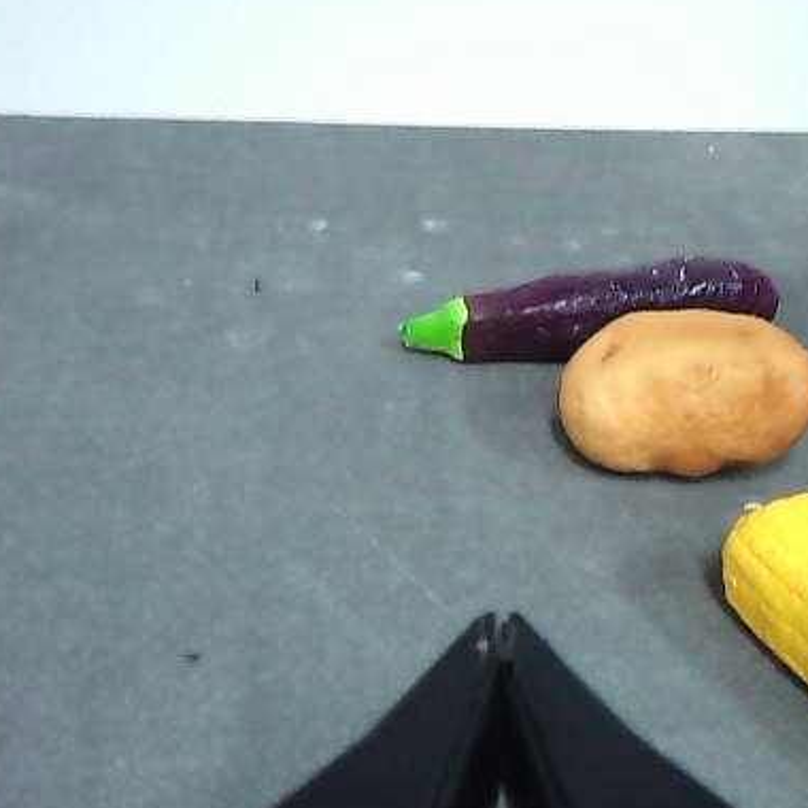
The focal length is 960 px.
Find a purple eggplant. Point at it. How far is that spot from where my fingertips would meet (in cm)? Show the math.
Where the fingertips would meet: at (498, 645), depth ≈ 13.3 cm
Purple eggplant: at (541, 320), depth ≈ 41.4 cm
Forward = object depth − fingertip depth = 41.4 − 13.3 = 28.1 cm
Right of the fingertips ≈ 1.8 cm
Down from the fingertips ≈ -8.3 cm
Distance = √(forward² + right² + down²) = √(28.1² + 1.8² + (-8.3)²) = 29.4 cm
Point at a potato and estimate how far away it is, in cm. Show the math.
Pixel: (687, 394)
Edge pixels: (691, 311), (691, 475)
Span in pixels = 475 − 311 = 164 px
True span ≈ 5.9 cm
Depth = focal length × true span ÷ span in pixels = 960 × 5.9 ÷ 164 = 34.5 cm
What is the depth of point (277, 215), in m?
0.546
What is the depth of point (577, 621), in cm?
29.4
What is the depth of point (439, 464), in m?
0.358
